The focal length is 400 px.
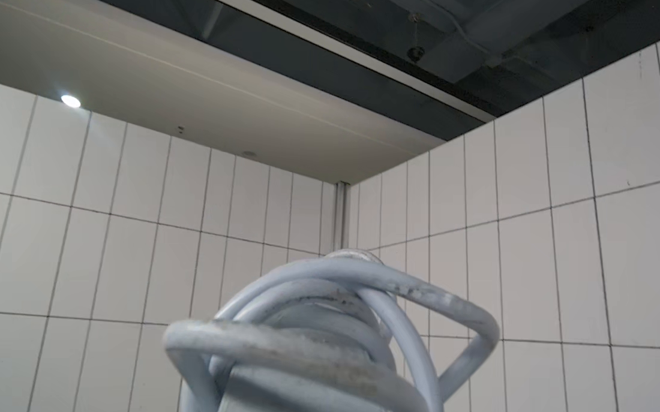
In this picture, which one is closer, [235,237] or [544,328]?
[544,328]

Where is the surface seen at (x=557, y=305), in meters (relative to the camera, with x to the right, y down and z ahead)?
(0.279, 0.116, 0.516)

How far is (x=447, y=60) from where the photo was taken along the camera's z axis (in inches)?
105.62

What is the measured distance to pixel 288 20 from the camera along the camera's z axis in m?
1.975

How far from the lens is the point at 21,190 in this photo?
2.010ft

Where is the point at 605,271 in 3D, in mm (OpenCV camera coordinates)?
(312, 71, 480)

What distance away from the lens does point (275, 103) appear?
275.5 centimetres

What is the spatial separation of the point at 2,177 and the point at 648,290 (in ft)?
2.859

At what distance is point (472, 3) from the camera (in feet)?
8.195

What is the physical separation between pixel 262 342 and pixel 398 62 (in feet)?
7.740

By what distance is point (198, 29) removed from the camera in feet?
7.601

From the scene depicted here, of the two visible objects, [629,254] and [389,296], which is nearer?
[389,296]

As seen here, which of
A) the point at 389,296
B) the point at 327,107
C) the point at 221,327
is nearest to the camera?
the point at 221,327

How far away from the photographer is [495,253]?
0.605 meters

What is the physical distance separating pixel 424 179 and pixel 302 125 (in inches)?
90.13

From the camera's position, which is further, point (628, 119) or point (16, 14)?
point (16, 14)

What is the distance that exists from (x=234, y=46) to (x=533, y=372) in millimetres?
2302

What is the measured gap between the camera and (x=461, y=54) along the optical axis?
2642 millimetres

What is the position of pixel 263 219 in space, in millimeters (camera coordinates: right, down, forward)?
(-145, 27, 849)

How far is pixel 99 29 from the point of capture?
2.162m

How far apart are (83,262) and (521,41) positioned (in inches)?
111.64

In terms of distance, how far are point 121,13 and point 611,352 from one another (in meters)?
2.466

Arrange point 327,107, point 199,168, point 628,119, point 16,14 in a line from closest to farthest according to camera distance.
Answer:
point 628,119 → point 199,168 → point 16,14 → point 327,107
